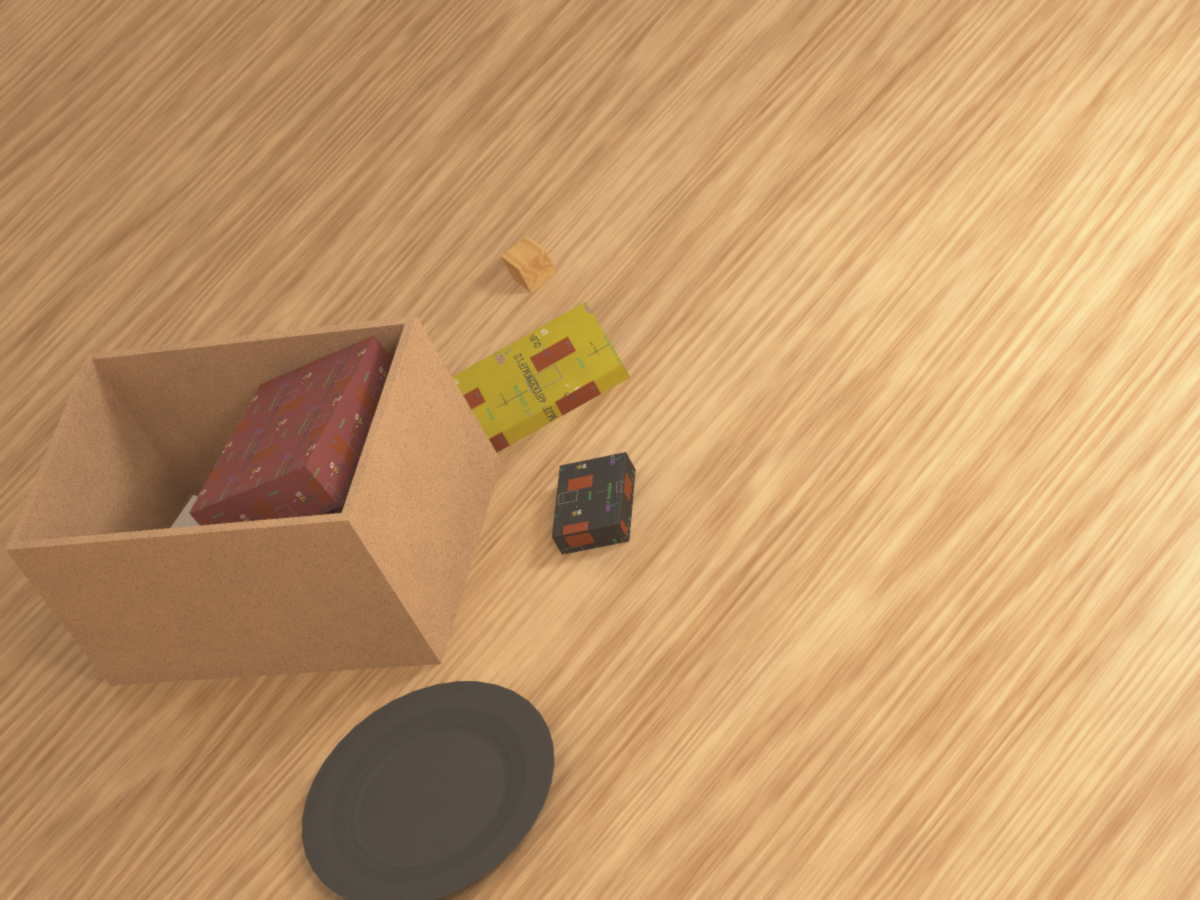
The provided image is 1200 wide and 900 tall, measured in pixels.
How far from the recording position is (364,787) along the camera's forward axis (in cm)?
299.9

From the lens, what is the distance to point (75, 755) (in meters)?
3.18

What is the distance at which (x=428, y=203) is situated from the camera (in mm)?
3570

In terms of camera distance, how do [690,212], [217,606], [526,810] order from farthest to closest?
[690,212] > [217,606] > [526,810]

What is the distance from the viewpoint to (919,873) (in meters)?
2.70

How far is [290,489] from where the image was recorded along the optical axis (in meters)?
2.99

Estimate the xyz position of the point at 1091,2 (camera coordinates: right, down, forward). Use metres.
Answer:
(0.524, -0.477, 3.379)

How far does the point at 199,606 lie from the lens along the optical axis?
308.9 centimetres

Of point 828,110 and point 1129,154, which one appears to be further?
point 828,110

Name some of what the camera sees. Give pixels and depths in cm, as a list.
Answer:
- box (298, 440): 301.9 cm
- book (541, 377): 327.1 cm

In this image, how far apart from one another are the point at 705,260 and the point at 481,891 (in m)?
0.79

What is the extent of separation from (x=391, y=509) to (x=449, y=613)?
0.15 meters

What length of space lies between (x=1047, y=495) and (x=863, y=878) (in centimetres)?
43.3

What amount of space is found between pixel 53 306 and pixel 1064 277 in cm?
124.3

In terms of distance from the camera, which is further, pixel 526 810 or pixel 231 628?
pixel 231 628

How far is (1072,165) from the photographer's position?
322.0cm

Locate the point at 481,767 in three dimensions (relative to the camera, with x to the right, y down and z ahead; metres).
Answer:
(-0.111, 0.297, 2.962)

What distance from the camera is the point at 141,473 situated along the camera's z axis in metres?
3.30
